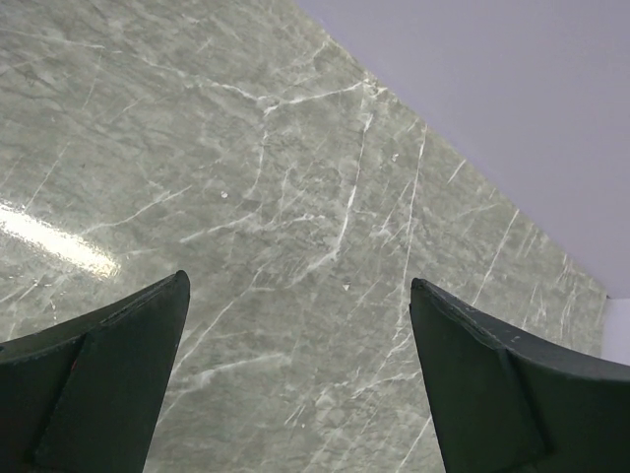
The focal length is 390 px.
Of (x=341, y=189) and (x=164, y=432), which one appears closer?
(x=164, y=432)

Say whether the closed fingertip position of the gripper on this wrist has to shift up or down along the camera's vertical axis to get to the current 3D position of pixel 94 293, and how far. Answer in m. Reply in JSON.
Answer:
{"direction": "down", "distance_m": 0.029}

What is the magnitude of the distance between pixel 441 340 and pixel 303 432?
0.344 m

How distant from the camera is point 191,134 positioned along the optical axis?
1.282ft

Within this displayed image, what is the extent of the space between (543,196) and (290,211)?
0.449 metres

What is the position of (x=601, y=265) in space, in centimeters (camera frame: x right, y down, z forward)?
(55.1, 5.1, 72.8)

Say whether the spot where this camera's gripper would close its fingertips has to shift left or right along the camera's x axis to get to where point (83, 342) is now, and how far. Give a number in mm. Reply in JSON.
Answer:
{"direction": "left", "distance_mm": 45}

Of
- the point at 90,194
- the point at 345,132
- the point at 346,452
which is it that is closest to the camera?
the point at 90,194

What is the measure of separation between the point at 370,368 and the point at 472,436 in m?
0.387

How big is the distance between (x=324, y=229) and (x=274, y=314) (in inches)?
4.62

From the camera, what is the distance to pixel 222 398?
368 millimetres

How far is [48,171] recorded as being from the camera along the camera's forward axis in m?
0.323

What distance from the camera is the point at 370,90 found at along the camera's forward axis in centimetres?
53.0

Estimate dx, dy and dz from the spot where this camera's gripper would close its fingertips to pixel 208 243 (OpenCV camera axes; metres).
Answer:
(-0.099, -0.013, 0.234)

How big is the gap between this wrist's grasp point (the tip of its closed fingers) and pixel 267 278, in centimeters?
26.5

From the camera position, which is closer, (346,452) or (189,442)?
(189,442)

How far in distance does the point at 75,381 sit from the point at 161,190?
0.312 m

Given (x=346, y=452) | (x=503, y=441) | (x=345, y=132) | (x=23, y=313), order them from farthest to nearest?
(x=345, y=132)
(x=346, y=452)
(x=23, y=313)
(x=503, y=441)

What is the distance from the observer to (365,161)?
0.505 meters

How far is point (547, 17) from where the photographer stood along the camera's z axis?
0.399 meters

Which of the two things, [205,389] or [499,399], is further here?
[205,389]

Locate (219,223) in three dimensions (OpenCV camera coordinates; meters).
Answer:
(-0.096, -0.016, 0.392)

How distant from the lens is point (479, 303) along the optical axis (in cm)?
58.0

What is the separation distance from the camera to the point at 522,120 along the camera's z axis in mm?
519

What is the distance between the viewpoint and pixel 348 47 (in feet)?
1.694

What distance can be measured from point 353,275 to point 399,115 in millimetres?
247

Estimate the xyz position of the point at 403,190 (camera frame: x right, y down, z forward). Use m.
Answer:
(0.124, -0.067, 0.533)
